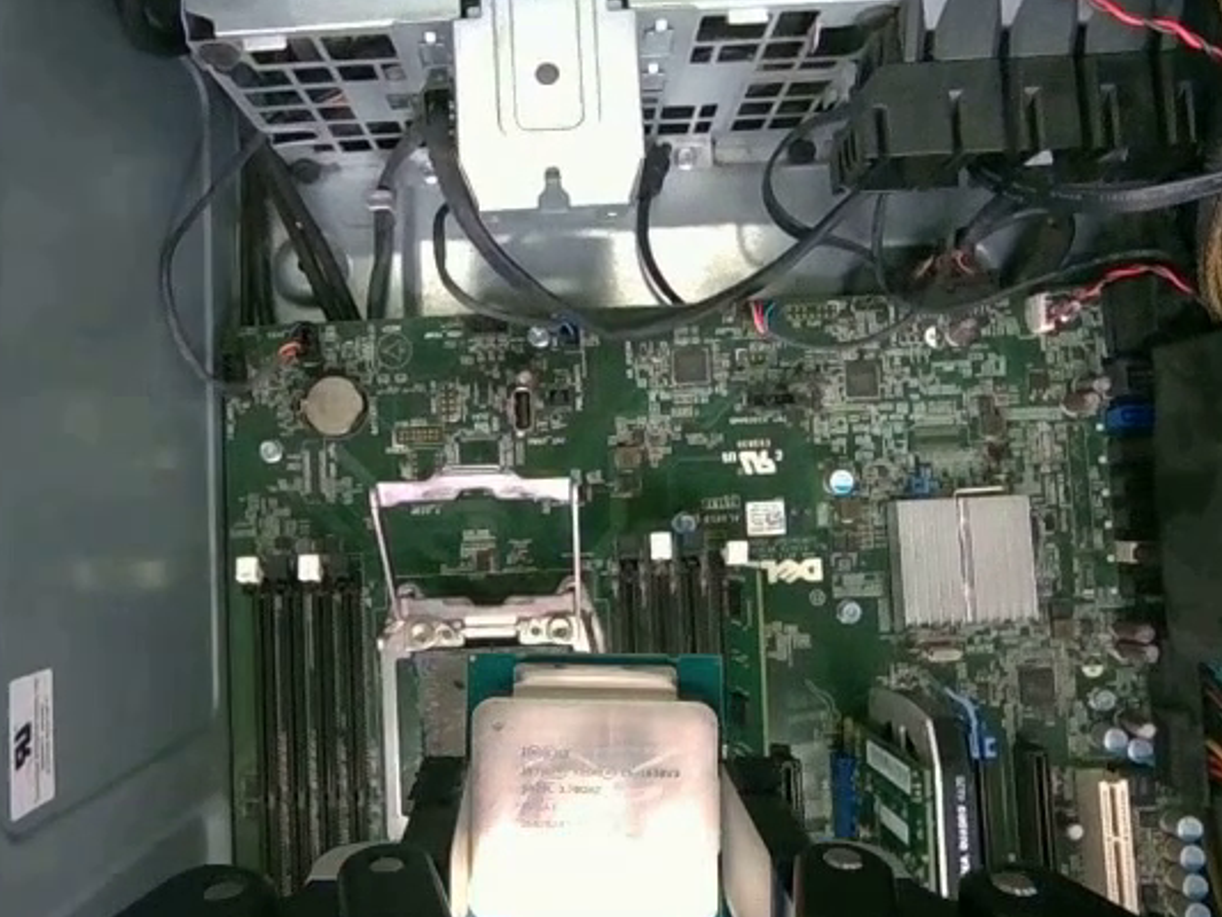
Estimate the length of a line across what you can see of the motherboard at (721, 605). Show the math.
True size ~ 29.9 cm
Edges: (232, 590), (1130, 618)
Size in the image = sqrt((1130 - 232)**2 + (618 - 590)**2) = 898 px
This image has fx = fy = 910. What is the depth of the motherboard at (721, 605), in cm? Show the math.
Depth = focal length * true size / size in the image = 910 * 29.9 / 898 = 30.3 cm
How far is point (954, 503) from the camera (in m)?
0.300
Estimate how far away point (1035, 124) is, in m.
0.241
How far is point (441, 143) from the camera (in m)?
0.250
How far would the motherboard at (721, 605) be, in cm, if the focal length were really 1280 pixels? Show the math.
Depth = focal length * true size / size in the image = 1280 * 29.9 / 898 = 42.6 cm
